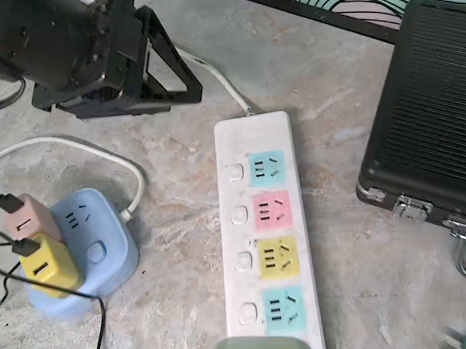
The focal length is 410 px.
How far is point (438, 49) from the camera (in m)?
0.400
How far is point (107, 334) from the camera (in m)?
0.372
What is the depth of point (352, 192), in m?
0.412
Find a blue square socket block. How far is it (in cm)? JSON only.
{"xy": [97, 239], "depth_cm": 38.2}
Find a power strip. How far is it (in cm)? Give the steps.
Position in the image: (271, 293)
Edge pixels: (222, 255), (307, 242)
Span in pixels = √((307 - 222)² + (255 - 242)²) = 86 px
Actual span ≈ 7.7 cm
Depth = focal length × actual span / span in pixels = 410 × 7.7 / 86 = 36.7 cm
